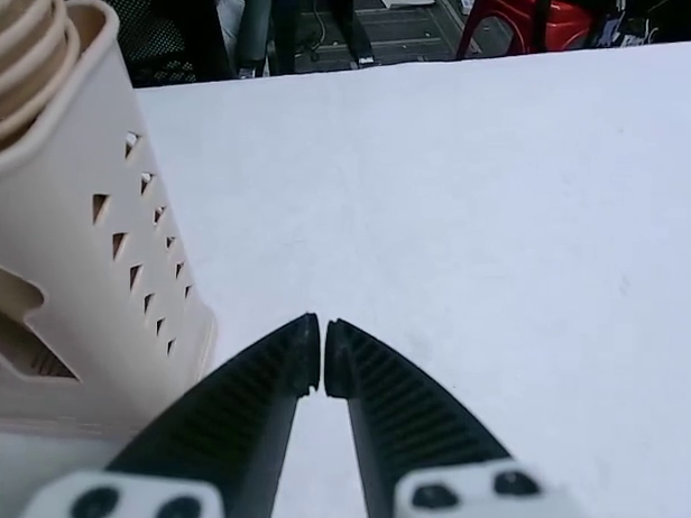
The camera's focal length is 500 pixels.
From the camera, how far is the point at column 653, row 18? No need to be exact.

I'd estimate 1.55 metres.

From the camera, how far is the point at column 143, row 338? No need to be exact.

I'd estimate 0.18 metres.

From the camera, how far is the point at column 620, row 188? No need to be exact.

I'd estimate 0.32 metres.

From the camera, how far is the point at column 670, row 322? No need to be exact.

I'd estimate 0.26 metres.

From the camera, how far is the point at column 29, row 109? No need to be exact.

I'd estimate 0.11 metres.

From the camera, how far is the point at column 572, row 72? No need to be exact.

I'd estimate 0.40 metres.

